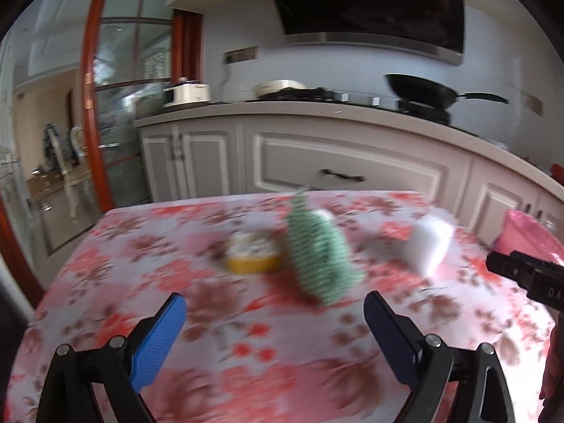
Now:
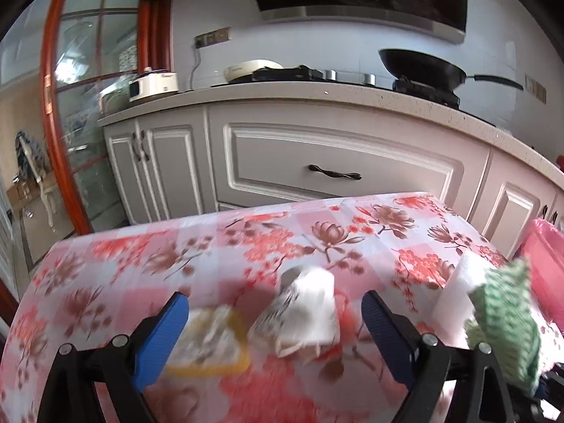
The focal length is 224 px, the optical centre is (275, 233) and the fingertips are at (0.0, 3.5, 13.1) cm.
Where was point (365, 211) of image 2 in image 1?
[363, 199]
